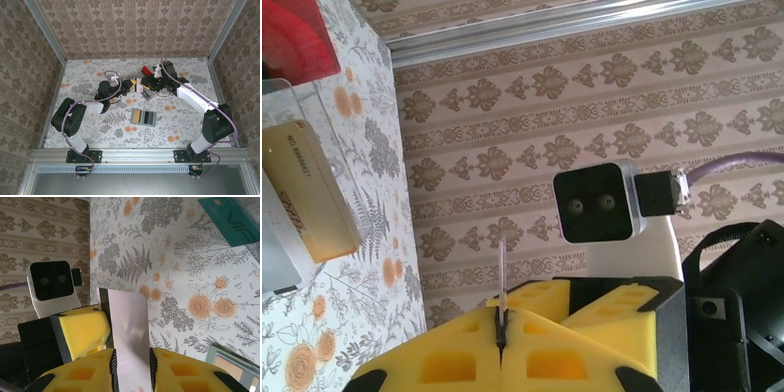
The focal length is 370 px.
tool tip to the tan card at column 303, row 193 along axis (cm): 11.5
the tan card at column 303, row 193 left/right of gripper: left
